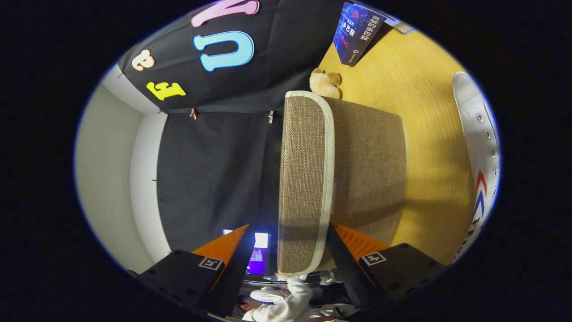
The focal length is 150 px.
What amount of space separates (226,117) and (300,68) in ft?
2.344

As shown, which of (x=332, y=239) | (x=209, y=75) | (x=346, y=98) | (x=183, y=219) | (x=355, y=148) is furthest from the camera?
(x=183, y=219)

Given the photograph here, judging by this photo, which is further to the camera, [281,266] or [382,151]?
[382,151]

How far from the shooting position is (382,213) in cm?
16.2

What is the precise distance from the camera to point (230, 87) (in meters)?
0.806

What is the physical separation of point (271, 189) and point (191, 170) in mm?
683

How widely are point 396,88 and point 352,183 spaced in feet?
0.715

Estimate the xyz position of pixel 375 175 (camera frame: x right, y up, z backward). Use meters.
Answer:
(0.103, -0.012, -0.156)

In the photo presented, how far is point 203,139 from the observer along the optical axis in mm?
1025

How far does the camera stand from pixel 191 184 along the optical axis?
3.273ft

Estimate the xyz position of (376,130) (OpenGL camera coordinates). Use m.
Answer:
(0.108, 0.052, -0.156)

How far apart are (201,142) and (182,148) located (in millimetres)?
213

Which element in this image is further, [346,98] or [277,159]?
[277,159]

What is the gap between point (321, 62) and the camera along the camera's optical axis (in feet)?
1.785

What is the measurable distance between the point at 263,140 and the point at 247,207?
582 mm

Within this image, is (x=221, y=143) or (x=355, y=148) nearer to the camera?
(x=355, y=148)

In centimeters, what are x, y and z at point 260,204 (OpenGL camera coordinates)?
(-21.6, -31.5, -102.6)

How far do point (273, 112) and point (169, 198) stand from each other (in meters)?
1.269

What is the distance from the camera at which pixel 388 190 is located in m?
0.162

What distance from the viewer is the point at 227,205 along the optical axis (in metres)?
1.011

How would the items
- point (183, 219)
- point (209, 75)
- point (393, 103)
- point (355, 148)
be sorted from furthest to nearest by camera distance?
point (183, 219), point (209, 75), point (393, 103), point (355, 148)

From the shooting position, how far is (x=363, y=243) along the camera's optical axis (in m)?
0.090

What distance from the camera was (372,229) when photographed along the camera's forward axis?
0.524 ft
